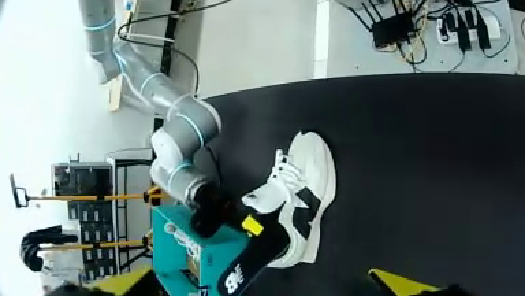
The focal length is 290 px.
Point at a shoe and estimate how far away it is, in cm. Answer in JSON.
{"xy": [298, 187], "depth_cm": 55.4}
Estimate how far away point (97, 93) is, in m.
2.95
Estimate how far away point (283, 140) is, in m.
0.69
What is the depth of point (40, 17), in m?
2.29
